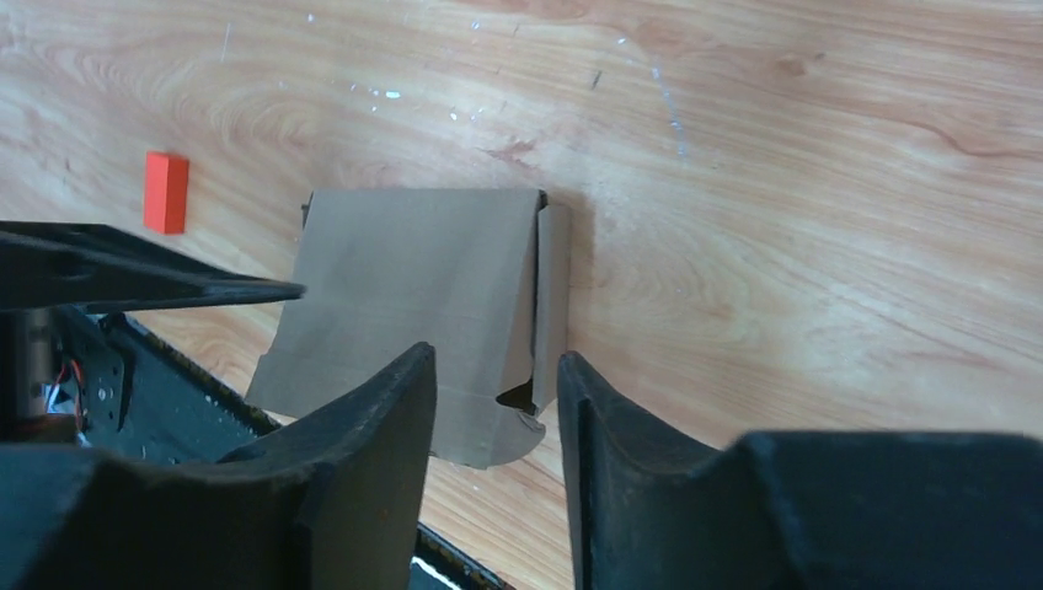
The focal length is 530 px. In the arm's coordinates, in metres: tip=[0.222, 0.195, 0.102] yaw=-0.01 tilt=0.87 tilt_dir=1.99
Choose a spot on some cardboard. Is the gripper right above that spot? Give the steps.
Cardboard: at (428, 264)
Spot straight below the gripper: (594, 313)
Error right in the image ≈ -0.058 m
Error up in the image ≈ 0.021 m
Image right, in the arm's axes = (cos(yaw), sin(yaw)) = (cos(-0.01), sin(-0.01)) = (1.000, -0.010)
Image up, in the arm's axes = (-sin(yaw), cos(yaw)) = (0.010, 1.000)
Move = error right * image right + error up * image up = -0.058 * (1.000, -0.010) + 0.021 * (0.010, 1.000) = (-0.058, 0.022) m
Goal = tip + move = (0.222, 0.195) + (-0.058, 0.022) = (0.164, 0.217) m
Length of the move = sqrt((-0.058)^2 + 0.022^2) = 0.062 m
Lined up (within 0.02 m)? 0.062 >= 0.02, so no
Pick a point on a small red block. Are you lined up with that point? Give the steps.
Small red block: at (164, 166)
Spot straight below the gripper: (594, 313)
Error right in the image ≈ -0.282 m
Error up in the image ≈ 0.079 m
Image right, in the arm's axes = (cos(yaw), sin(yaw)) = (cos(-0.01), sin(-0.01)) = (1.000, -0.010)
Image up, in the arm's axes = (-sin(yaw), cos(yaw)) = (0.010, 1.000)
Move = error right * image right + error up * image up = -0.282 * (1.000, -0.010) + 0.079 * (0.010, 1.000) = (-0.281, 0.082) m
Goal = tip + move = (0.222, 0.195) + (-0.281, 0.082) = (-0.059, 0.277) m
Length of the move = sqrt((-0.281)^2 + 0.082^2) = 0.293 m
Lined up (within 0.02 m)? 0.293 >= 0.02, so no
